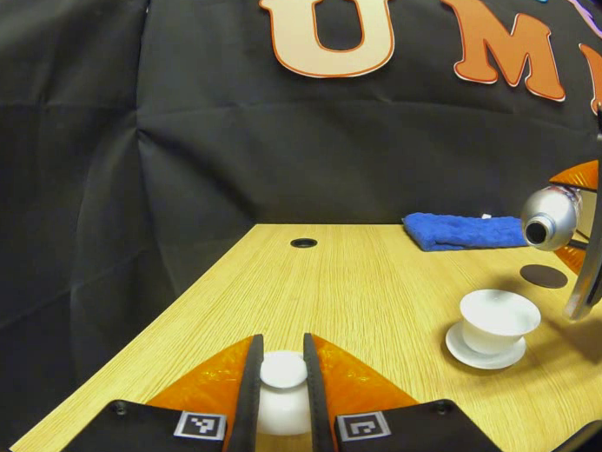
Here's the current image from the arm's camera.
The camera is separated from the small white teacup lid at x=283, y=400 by 3.7 in.
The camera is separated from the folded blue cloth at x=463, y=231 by 20.1 in.
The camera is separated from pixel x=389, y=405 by 2.9 in.
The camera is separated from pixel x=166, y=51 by 19.8 in.
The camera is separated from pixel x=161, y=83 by 21.1 in.
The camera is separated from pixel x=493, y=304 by 7.8 in.
